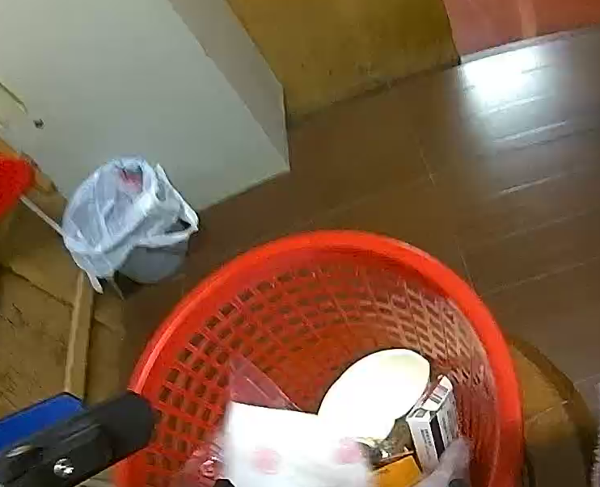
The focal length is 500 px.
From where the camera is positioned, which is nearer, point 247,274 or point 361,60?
point 247,274

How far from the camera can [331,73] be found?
138.4 cm

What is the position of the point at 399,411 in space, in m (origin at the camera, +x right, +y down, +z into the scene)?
(0.060, 0.102, 0.287)

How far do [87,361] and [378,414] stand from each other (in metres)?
0.852

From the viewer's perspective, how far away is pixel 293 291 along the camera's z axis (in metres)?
0.287

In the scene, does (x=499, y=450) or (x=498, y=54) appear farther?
(x=498, y=54)

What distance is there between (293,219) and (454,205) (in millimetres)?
346

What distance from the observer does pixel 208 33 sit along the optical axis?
964mm

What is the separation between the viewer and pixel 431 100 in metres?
1.212

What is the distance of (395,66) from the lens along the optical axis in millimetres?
1379

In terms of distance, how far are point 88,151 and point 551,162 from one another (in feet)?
3.195

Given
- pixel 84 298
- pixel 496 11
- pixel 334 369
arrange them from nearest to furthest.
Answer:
pixel 334 369, pixel 84 298, pixel 496 11

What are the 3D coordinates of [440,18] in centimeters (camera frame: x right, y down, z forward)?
(36.7, -65.4, 127.1)

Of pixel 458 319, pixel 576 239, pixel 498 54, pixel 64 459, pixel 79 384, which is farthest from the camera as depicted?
pixel 498 54

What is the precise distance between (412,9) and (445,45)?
0.157 metres

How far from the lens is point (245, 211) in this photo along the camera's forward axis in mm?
1167

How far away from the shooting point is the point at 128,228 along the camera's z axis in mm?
966

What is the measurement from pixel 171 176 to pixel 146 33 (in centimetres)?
37.3

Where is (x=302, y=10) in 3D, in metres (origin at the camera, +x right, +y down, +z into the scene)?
(-0.005, -0.634, 1.243)

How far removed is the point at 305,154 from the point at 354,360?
0.948 meters

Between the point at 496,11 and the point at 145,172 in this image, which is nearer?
the point at 145,172

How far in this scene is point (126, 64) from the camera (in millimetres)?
898

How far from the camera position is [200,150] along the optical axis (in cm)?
109.9
